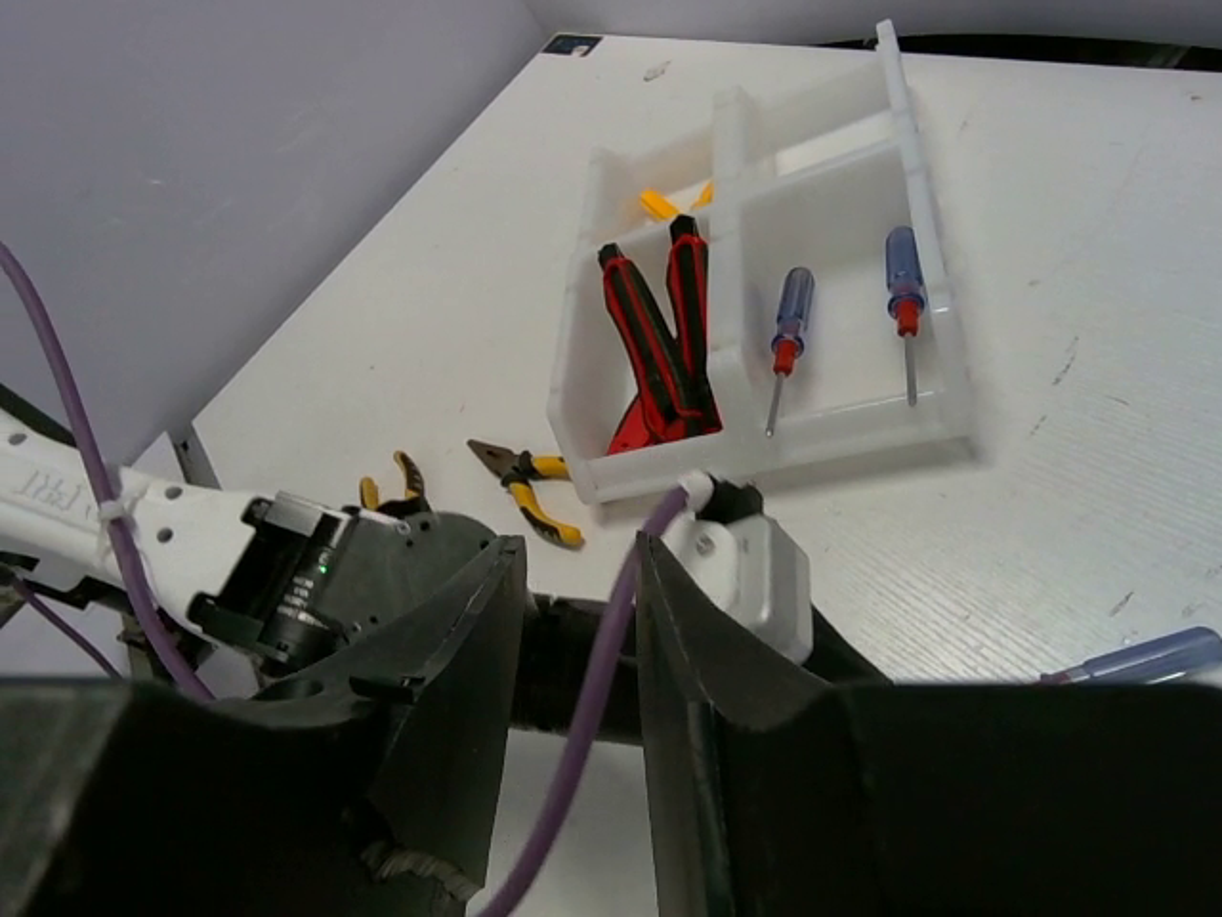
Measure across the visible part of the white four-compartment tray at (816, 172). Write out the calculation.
Real span ~ 23.9 cm
Edges: (564, 309), (935, 229)
Span in the image = sqrt((935 - 564)**2 + (309 - 229)**2) = 380 px
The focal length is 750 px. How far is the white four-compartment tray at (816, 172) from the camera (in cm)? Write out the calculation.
Distance = focal length * real span / span in the image = 750 * 23.9 / 380 = 47.2 cm
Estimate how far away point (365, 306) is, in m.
0.860
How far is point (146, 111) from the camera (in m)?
0.808
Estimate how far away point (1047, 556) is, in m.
0.363
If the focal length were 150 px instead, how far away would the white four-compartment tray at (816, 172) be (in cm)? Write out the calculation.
Distance = focal length * real span / span in the image = 150 * 23.9 / 380 = 9.4 cm
